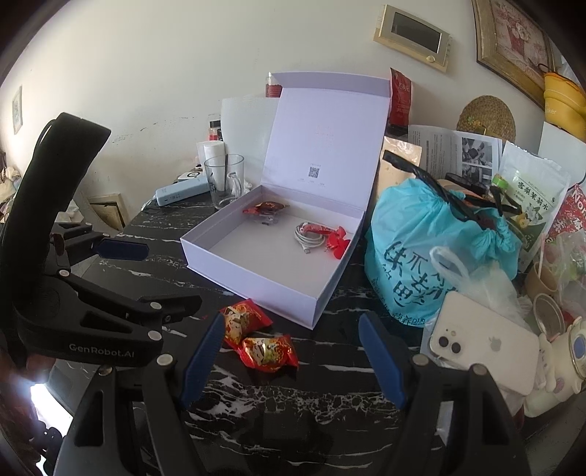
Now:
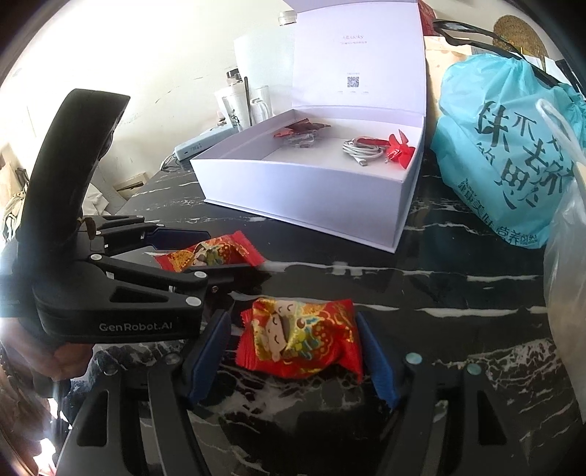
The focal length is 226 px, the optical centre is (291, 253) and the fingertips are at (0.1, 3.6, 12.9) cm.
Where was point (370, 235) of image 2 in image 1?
[298, 318]
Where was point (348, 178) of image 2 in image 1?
[284, 289]
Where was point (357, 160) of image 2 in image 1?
[303, 247]
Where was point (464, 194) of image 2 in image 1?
[374, 287]
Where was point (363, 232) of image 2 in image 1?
[294, 316]
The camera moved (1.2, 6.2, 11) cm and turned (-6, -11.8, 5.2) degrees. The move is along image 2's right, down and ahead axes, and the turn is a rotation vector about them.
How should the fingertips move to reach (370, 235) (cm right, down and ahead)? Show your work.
In image 1: (298, 318)
Lens distortion: small
With the camera's turn undone = (298, 318) rotated by (6, 11.8, -5.2) degrees = (350, 292)
Disparity in y = 292 - 235 = 57 px
Pixels from centre = 292 - 253 = 39 px
Depth = (focal length * move down - pixels from centre * move ahead) / disparity = (226 * 6.2 - 39 * 11) / 57 = (1401.2 - 429) / 57 = 972.2 / 57 = 17.1 cm
Right of the camera ≈ 6.2 cm
Down from the camera ≈ -1.4 cm
From the fingertips = (right, down, depth) - fingertips = (6.2, -1.4, 17.1) - (0.1, 3.6, 12.9) = (6.1, -5.0, 4.2) cm
Between the fingers? no
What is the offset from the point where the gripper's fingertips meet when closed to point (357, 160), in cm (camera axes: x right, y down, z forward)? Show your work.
In image 1: (303, 247)
Lens distortion: too large to triangulate
Depth ≈ 25.5 cm
Right of the camera ≈ 8.2 cm
Down from the camera ≈ -11.6 cm
From the fingertips = (right, down, depth) - fingertips = (8.2, -11.6, 25.5) - (0.1, 3.6, 12.9) = (8.1, -15.2, 12.6) cm
Between the fingers? no
